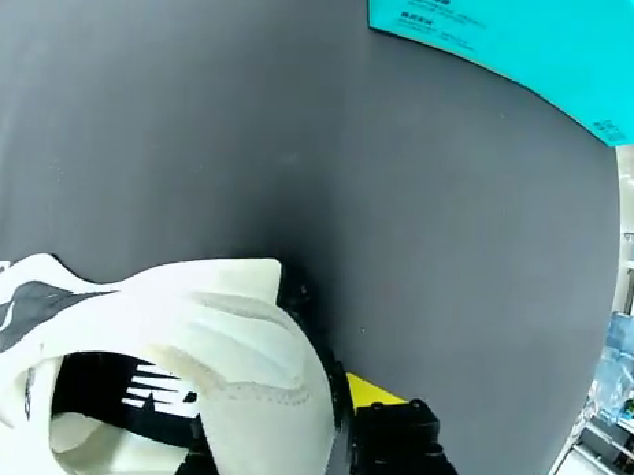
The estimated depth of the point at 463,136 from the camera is 159 millimetres.
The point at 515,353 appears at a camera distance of 169 millimetres.
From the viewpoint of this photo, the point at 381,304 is 154 millimetres away.
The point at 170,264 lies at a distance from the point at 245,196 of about 52 millimetres.
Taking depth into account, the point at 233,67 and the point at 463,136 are 145 millimetres apart.
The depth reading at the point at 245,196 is 144 millimetres.
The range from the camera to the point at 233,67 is 142 millimetres.
